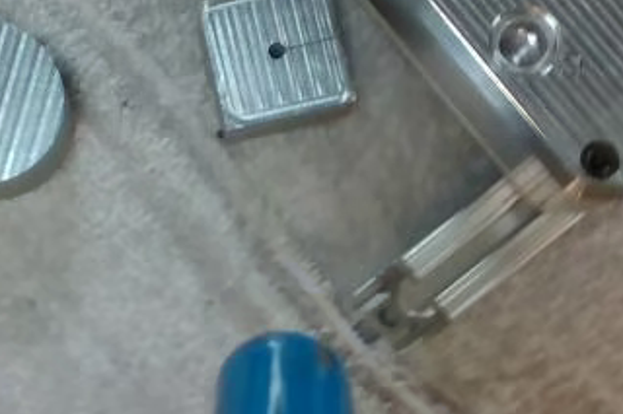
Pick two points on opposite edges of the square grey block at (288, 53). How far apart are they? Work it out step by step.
True size ~ 3.8 cm
Edge pixels: (213, 71), (340, 41)
Apparent size = sqrt((340 - 213)**2 + (71 - 41)**2) = 130 px
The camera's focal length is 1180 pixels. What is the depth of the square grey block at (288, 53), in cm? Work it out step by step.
Depth = focal length * true size / apparent size = 1180 * 3.8 / 130 = 34.5 cm
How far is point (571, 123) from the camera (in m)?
0.32
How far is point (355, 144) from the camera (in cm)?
37.4
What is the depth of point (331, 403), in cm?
12.9
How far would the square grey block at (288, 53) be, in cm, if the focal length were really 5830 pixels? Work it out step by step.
Depth = focal length * true size / apparent size = 5830 * 3.8 / 130 = 170.4 cm
